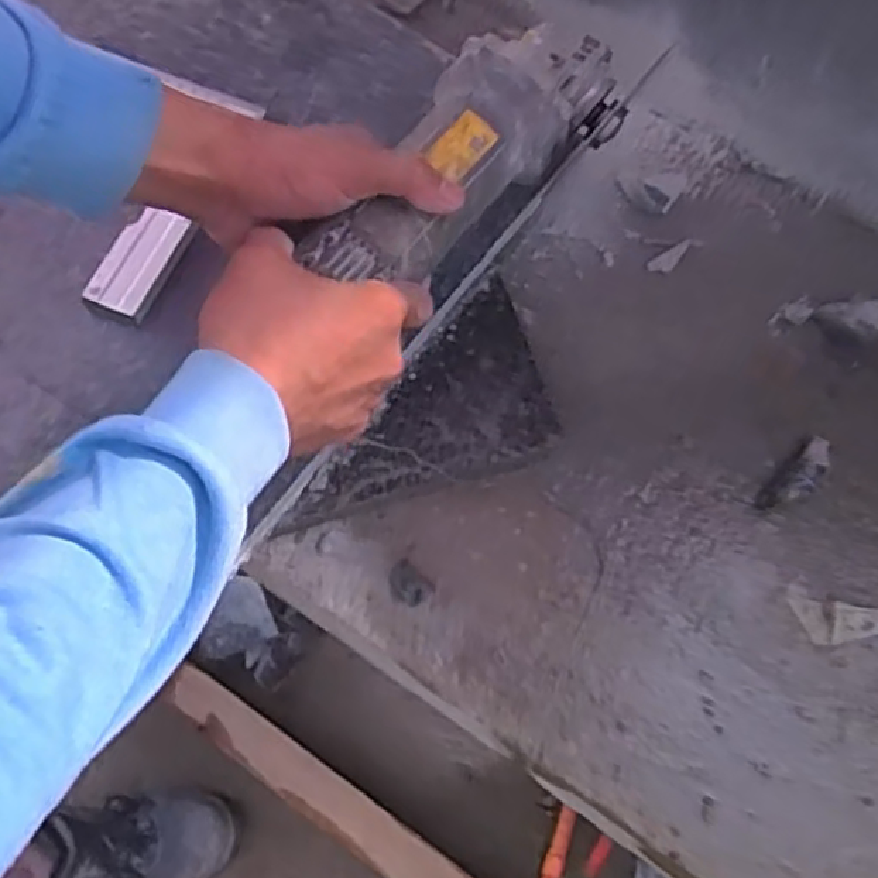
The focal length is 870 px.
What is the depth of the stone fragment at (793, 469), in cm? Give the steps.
Endpoints: (825, 439), (762, 510)
Actual size: about 5.7 cm
Size in pixels = sqrt((825 - 762)^2 + (510 - 439)^2) = 95 px
Depth = focal length * actual size / size in pixels = 870 * 5.7 / 95 = 52.2 cm
